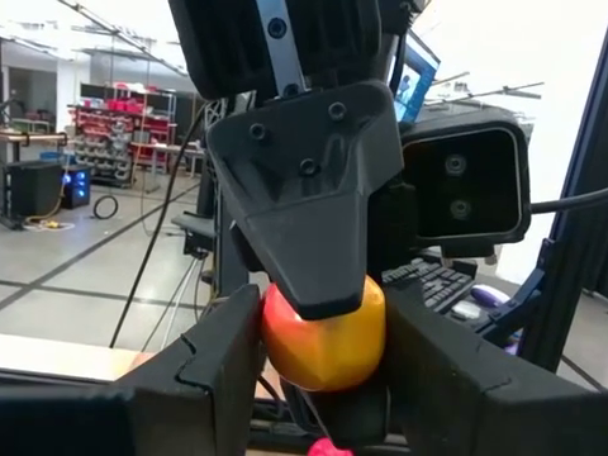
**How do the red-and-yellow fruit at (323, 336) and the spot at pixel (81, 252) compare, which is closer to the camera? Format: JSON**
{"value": "red-and-yellow fruit at (323, 336)"}

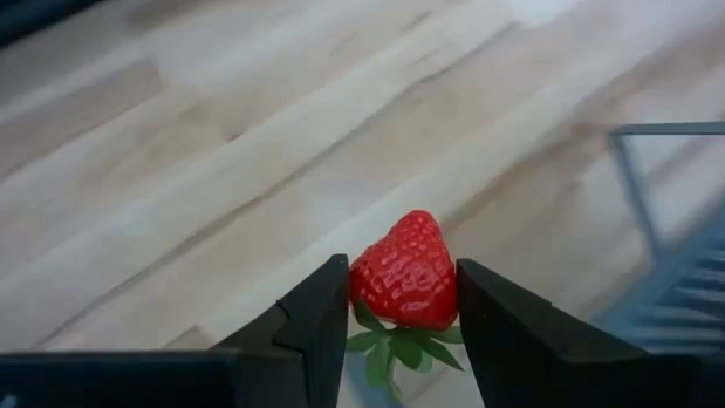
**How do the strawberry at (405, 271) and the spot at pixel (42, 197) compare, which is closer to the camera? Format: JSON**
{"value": "strawberry at (405, 271)"}

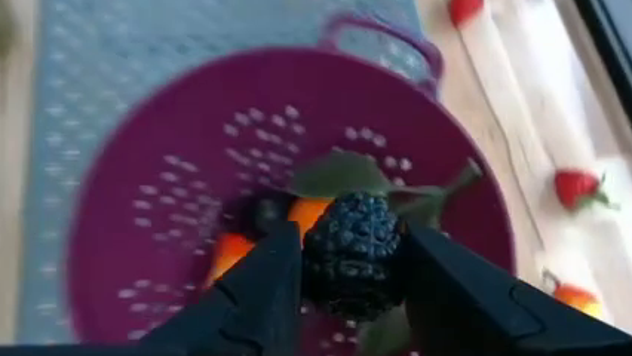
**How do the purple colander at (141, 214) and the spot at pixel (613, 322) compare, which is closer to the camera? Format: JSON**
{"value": "purple colander at (141, 214)"}

